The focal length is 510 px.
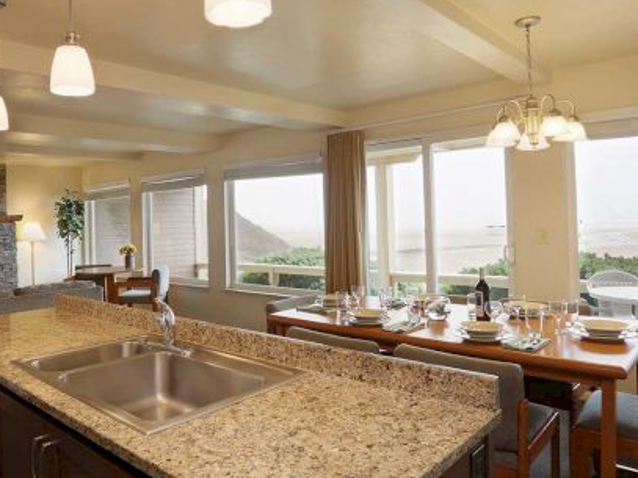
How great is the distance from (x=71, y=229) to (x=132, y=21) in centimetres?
609

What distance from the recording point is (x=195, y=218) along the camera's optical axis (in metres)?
6.89

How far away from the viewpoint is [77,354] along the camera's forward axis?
174 centimetres

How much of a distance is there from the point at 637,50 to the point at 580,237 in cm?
131

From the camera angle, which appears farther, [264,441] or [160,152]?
[160,152]

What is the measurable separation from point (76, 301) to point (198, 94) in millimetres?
1928

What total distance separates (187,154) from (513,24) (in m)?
4.54

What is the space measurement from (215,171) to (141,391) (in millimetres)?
4778

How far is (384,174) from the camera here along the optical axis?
220 inches

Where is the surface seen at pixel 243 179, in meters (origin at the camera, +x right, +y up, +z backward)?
(-0.91, 0.71, -5.99)

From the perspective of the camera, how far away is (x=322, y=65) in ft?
11.6

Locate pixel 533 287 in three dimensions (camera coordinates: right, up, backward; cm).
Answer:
(164, -38, -408)

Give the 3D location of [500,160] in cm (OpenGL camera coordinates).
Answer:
(146, 64, -429)

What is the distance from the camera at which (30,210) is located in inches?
303

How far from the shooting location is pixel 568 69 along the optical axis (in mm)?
3879

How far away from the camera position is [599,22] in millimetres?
3034

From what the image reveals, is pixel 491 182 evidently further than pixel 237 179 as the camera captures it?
No

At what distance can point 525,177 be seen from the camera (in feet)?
13.4

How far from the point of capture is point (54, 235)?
8.01 meters

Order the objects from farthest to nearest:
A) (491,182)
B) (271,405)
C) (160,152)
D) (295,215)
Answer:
(160,152)
(295,215)
(491,182)
(271,405)

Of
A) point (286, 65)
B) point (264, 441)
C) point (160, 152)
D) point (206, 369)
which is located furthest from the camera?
point (160, 152)

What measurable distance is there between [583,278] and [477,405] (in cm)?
321

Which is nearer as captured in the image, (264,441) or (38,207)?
(264,441)
